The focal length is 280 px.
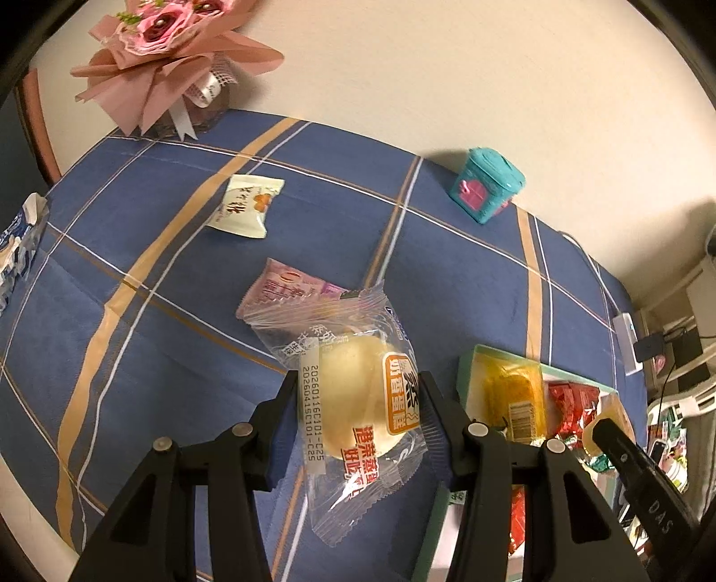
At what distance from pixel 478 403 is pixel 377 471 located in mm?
172

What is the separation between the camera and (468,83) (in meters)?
0.271

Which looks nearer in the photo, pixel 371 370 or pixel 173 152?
pixel 371 370

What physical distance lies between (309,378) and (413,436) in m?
0.046

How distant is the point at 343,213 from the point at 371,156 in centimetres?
14.0

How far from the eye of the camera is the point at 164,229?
240 millimetres

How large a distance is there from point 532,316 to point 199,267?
1.235ft

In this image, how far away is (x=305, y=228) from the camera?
27.6 cm

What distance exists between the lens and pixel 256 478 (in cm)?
6.1

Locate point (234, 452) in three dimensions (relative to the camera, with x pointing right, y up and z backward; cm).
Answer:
(-3.4, -4.1, -6.4)

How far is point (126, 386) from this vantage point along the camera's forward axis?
0.167 metres

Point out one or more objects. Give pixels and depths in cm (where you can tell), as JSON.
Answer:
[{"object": "blue plaid tablecloth", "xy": [134, 269], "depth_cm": 21.3}, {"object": "clear-wrapped pale round bun", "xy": [354, 399]}, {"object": "worktop", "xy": [188, 340], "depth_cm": 20.1}]

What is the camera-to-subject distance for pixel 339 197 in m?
0.307

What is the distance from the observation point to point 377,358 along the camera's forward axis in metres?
0.098

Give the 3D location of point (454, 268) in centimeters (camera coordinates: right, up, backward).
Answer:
(11.1, 4.4, -29.5)

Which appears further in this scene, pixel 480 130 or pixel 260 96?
pixel 260 96

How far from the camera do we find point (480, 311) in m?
0.277

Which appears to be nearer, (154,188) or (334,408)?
(334,408)
